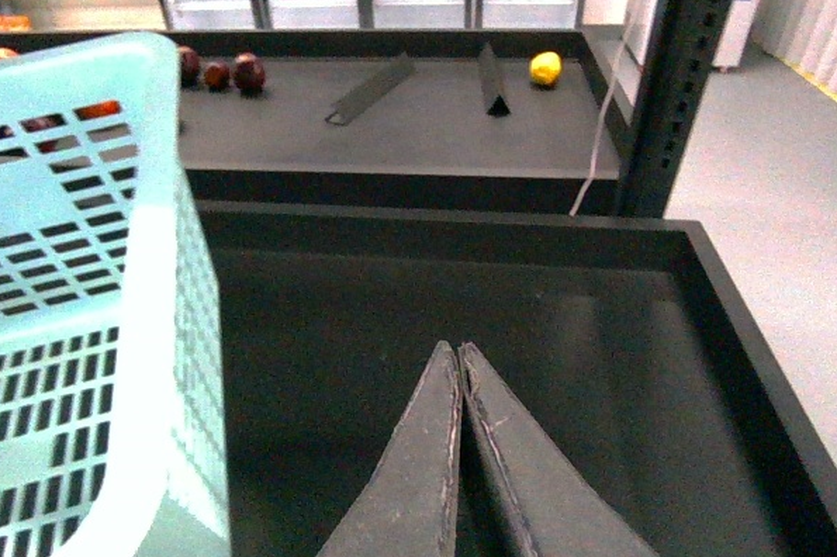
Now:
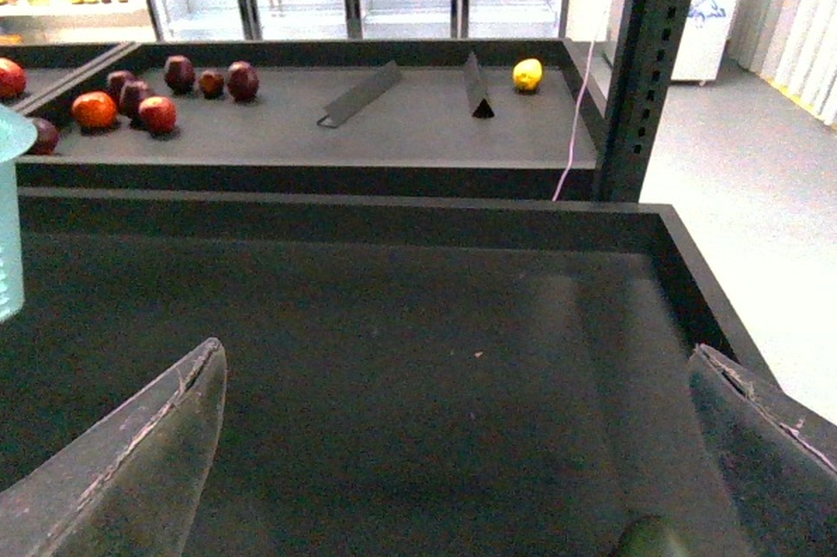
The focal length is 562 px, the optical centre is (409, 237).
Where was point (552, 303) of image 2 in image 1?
[571, 327]
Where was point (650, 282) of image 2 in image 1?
[674, 304]
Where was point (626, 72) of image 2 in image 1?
[656, 82]
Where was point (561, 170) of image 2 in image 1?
[583, 180]
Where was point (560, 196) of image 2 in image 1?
[581, 207]
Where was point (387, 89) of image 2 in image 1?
[399, 83]
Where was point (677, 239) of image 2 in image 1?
[706, 262]
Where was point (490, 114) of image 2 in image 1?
[506, 112]
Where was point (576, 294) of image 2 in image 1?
[596, 318]
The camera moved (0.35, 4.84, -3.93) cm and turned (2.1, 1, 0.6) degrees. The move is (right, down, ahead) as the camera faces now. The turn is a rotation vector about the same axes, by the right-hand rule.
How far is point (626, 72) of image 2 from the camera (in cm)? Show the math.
In image 1: (656, 82)
Lens distortion: small
With the camera's turn undone = (656, 82) rotated by (-2.1, -1, -0.6) degrees = (641, 103)
Disparity in y = 103 - 72 = 31 px
Pixels from centre = 103 - 237 = -134 px
Depth = (focal length * move down - pixels from centre * move ahead) / disparity = (562 * 4.84 - (-134) * (-3.93)) / 31 = (2720.08 - 526.62) / 31 = 2193.46 / 31 = 70.8 cm
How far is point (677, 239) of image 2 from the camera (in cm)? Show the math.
In image 1: (706, 262)
Lens distortion: small
With the camera's turn undone = (706, 262) rotated by (-2.1, -1, -0.6) degrees = (695, 279)
Disparity in y = 279 - 239 = 40 px
Pixels from centre = 279 - 237 = 42 px
Depth = (focal length * move down - pixels from centre * move ahead) / disparity = (562 * 4.84 - 42 * (-3.93)) / 40 = (2720.08 - (-165.06)) / 40 = 2885.14 / 40 = 72.1 cm
